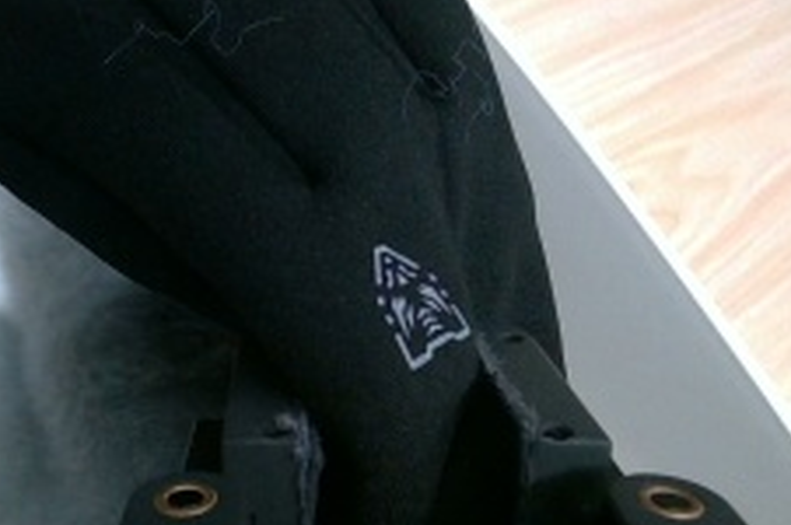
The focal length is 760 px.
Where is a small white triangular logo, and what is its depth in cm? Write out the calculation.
Position in the image: (425, 320)
Opposite edges: (390, 249), (440, 349)
Span in pixels = √((440 − 390)² + (349 − 249)²) = 112 px
Real span ≈ 1.3 cm
Depth = focal length × real span / span in pixels = 760 × 1.3 / 112 = 8.8 cm
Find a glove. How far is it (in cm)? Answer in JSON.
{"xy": [208, 78], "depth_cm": 9.0}
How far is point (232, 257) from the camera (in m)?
0.086
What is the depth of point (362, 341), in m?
0.086
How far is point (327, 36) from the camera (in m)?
0.092
